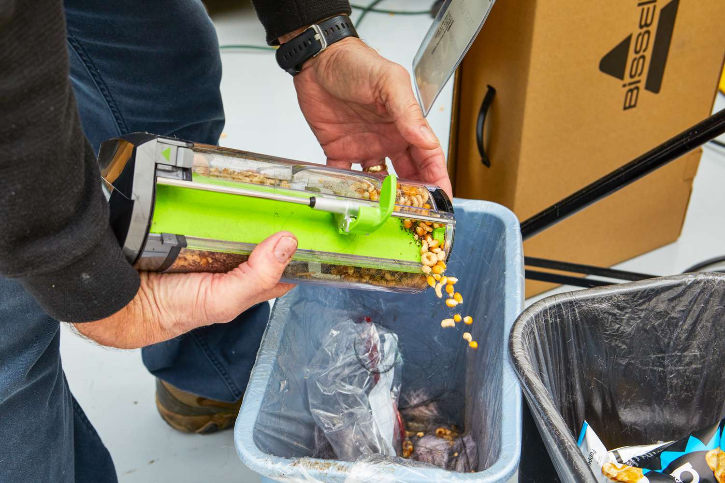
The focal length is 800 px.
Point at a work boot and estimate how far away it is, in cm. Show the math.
Position in the image: (194, 410)
Opposite edges: (156, 400), (233, 421)
Apparent span = sqrt((233 - 156)^2 + (421 - 400)^2) = 80 px
True span ≈ 11.7 cm
Distance = focal length * true span / apparent span = 800 * 11.7 / 80 = 117.0 cm
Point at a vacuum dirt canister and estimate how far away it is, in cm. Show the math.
Position in the image: (267, 202)
Opposite edges: (104, 185), (452, 240)
Apparent span = sqrt((452 - 104)^2 + (240 - 185)^2) = 352 px
True span ≈ 30.4 cm
Distance = focal length * true span / apparent span = 800 * 30.4 / 352 = 69.1 cm
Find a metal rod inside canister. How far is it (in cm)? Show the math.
Position in the image: (233, 191)
Opposite edges: (156, 180), (308, 202)
Apparent span = sqrt((308 - 156)^2 + (202 - 180)^2) = 154 px
True span ≈ 12.5 cm
Distance = focal length * true span / apparent span = 800 * 12.5 / 154 = 64.9 cm
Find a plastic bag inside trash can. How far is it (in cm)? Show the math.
Position in the image: (357, 391)
Opposite edges: (353, 321), (360, 456)
Apparent span = sqrt((360 - 353)^2 + (456 - 321)^2) = 135 px
True span ≈ 15.1 cm
Distance = focal length * true span / apparent span = 800 * 15.1 / 135 = 89.5 cm
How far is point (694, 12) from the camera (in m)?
1.131
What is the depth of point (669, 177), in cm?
133.6
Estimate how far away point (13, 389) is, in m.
0.728
